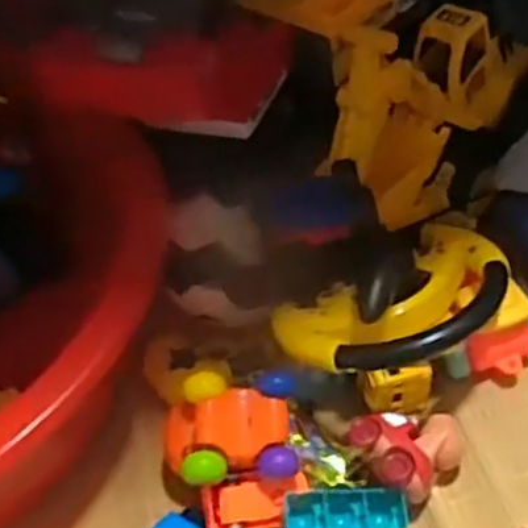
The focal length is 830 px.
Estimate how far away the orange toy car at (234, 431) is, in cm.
61.8
